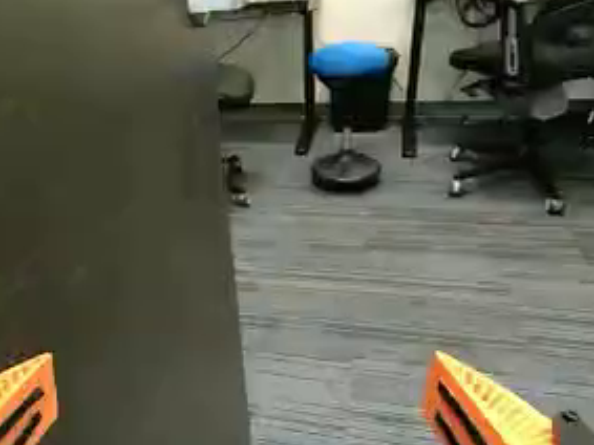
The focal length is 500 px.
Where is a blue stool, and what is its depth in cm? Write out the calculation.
Location: (355, 70)
Edge pixels: (353, 43), (353, 192)
Span in the image = 192 − 43 = 149 px
Real span ≈ 61.2 cm
Distance = focal length × real span / span in the image = 500 × 61.2 / 149 = 205.4 cm
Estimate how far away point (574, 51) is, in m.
1.747
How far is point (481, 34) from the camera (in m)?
2.620
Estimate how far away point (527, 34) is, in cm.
171.3
